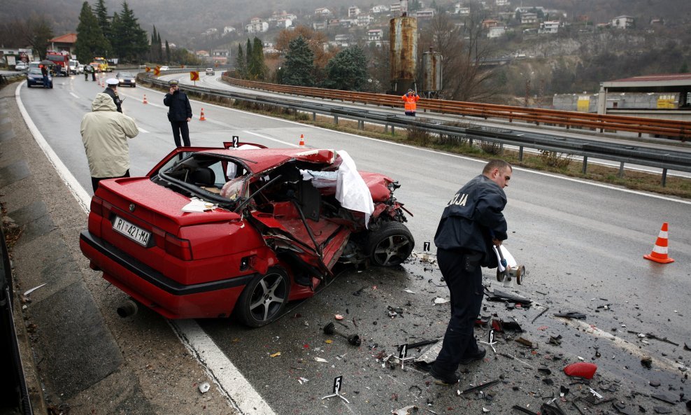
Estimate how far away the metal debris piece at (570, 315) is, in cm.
484.4
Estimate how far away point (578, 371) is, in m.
3.818
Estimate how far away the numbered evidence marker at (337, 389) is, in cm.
355.9
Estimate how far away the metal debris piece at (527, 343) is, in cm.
428.9
